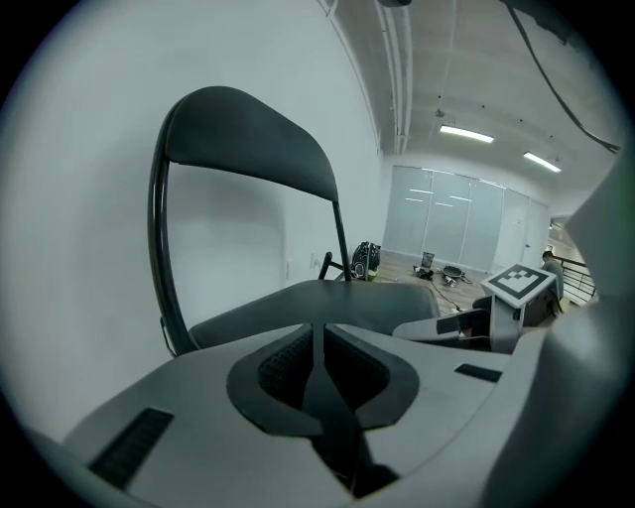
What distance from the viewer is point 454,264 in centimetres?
286.8

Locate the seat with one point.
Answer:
[327, 303]

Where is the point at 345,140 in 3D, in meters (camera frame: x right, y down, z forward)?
(0.207, -0.815, 0.923)

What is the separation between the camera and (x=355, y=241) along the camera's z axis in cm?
165.0

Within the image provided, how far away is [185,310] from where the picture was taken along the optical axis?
0.923ft

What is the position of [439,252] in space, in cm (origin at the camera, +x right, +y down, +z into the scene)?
(291.3, -1.5, 301.0)

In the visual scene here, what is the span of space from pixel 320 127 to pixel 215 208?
2.134 ft

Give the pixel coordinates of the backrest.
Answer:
[249, 134]

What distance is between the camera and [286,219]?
563mm

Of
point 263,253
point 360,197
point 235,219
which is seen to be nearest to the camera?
point 235,219

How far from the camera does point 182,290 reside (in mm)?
277

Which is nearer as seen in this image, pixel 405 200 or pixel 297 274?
pixel 297 274

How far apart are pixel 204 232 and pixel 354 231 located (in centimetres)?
141.0

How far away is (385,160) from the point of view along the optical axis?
3.15 metres

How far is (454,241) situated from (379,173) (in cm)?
240.9

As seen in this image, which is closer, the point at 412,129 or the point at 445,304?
the point at 445,304

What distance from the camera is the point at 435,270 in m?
2.23

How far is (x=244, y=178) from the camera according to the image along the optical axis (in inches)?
14.65

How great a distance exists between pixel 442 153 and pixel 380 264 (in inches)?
127.69
